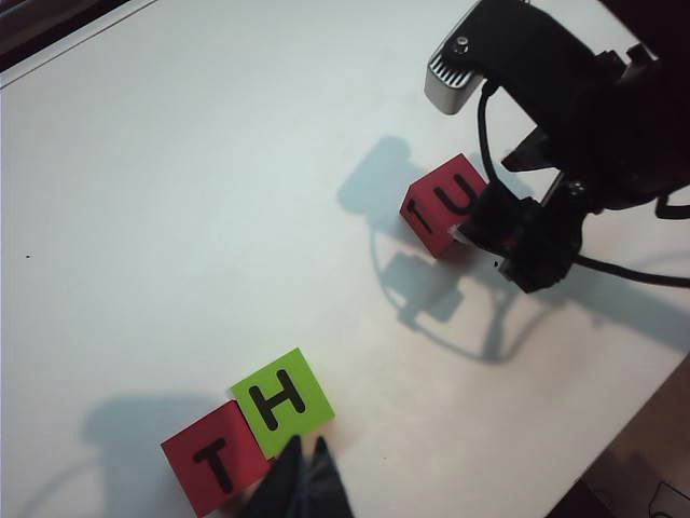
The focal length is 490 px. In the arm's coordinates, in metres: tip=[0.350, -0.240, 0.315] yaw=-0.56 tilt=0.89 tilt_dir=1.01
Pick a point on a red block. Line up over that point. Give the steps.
Red block: pixel (217, 459)
Going straight down, the gripper lands at: (337, 457)
Gap right in the image ≈ -0.073 m
Gap up in the image ≈ -0.002 m
Image right, in the arm's axes = (cos(yaw), sin(yaw)) = (cos(-0.56), sin(-0.56)) = (0.847, -0.531)
Image up, in the arm's axes = (-sin(yaw), cos(yaw)) = (0.531, 0.847)
Move = gap right · image right + gap up · image up = -0.073 · (0.847, -0.531) + (-0.002) · (0.531, 0.847) = (-0.063, 0.037) m
New position = tip + move = (0.350, -0.240) + (-0.063, 0.037) = (0.287, -0.203) m
Length of the move = √((-0.063)² + 0.037²) = 0.073 m
Lined up before the move (within 0.02 m)? 0.073 ≥ 0.02, so no
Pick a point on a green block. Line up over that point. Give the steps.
Green block: pixel (284, 404)
Going straight down, the gripper lands at: (337, 457)
Gap right in the image ≈ -0.034 m
Gap up in the image ≈ 0.032 m
Image right, in the arm's axes = (cos(yaw), sin(yaw)) = (cos(-0.56), sin(-0.56)) = (0.847, -0.531)
Image up, in the arm's axes = (-sin(yaw), cos(yaw)) = (0.531, 0.847)
Move = gap right · image right + gap up · image up = -0.034 · (0.847, -0.531) + 0.032 · (0.531, 0.847) = (-0.012, 0.045) m
New position = tip + move = (0.350, -0.240) + (-0.012, 0.045) = (0.338, -0.195) m
Length of the move = √((-0.012)² + 0.045²) = 0.047 m
Lined up before the move (within 0.02 m)? 0.047 ≥ 0.02, so no
